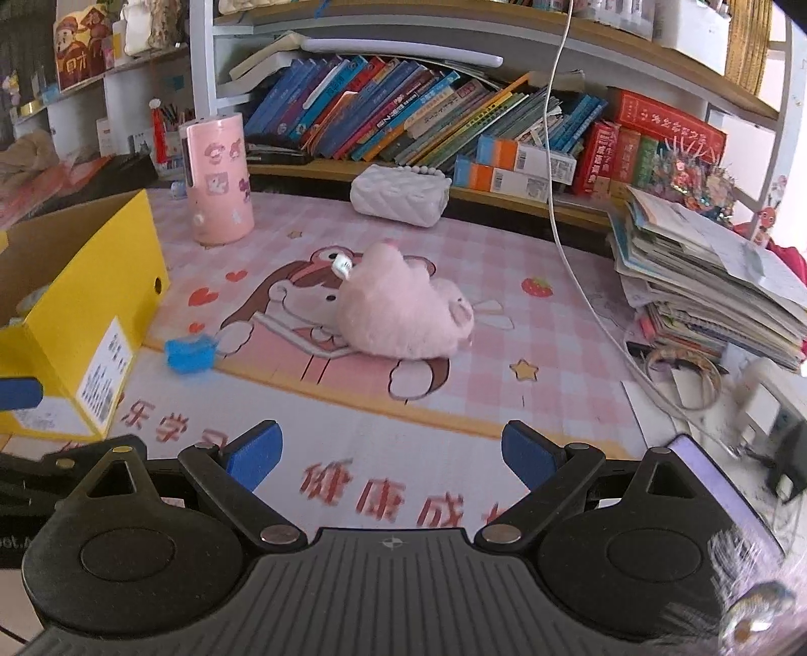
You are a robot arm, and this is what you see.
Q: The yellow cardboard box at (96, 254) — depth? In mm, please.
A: 223 mm
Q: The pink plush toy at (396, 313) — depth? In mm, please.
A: 264 mm
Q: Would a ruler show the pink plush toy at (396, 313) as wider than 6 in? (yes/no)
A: no
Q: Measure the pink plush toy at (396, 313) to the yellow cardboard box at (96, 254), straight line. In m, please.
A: 0.242 m
